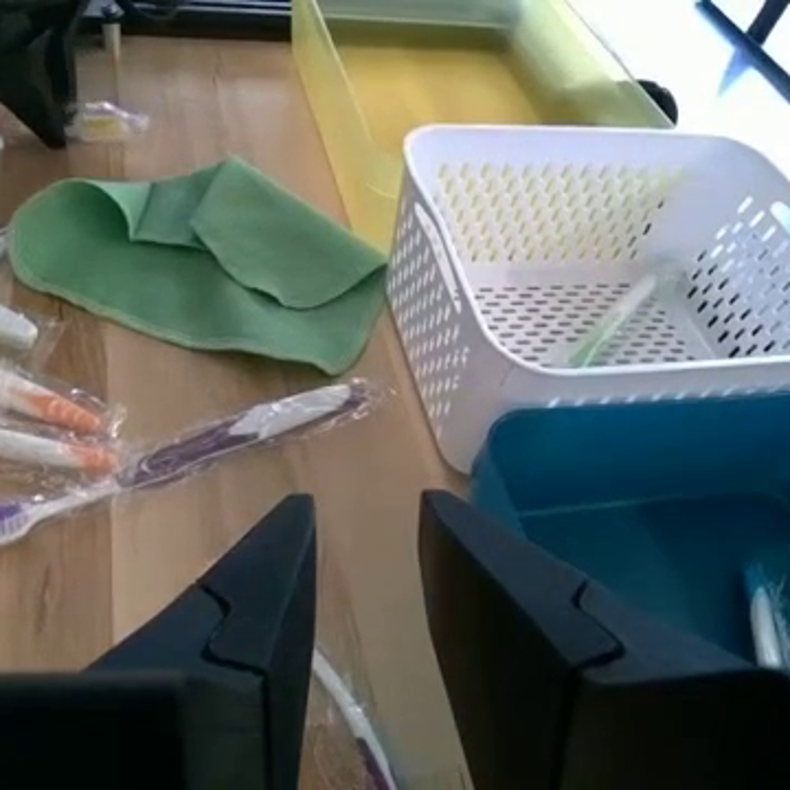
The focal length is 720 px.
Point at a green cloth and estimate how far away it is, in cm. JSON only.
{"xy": [196, 255], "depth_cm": 36.3}
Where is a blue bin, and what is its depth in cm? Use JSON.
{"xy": [670, 492], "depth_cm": 31.2}
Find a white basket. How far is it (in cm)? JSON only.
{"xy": [547, 209], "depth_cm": 36.7}
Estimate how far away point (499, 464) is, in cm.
26.9
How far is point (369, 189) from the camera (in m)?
0.362
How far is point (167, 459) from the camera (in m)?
0.291
